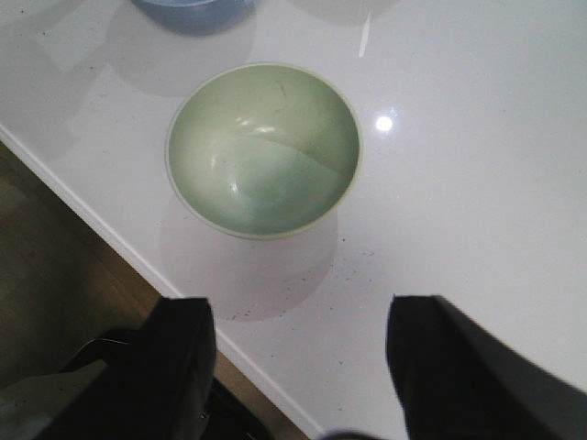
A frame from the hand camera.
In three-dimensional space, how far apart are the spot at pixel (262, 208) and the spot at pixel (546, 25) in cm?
31cm

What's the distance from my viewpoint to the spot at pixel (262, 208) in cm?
34cm

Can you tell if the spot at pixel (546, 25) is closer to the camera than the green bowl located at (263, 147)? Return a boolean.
False

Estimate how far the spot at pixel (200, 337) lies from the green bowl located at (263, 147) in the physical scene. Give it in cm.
26cm

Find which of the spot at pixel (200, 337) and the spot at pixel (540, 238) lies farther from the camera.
The spot at pixel (540, 238)

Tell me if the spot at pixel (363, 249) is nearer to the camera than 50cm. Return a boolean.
True

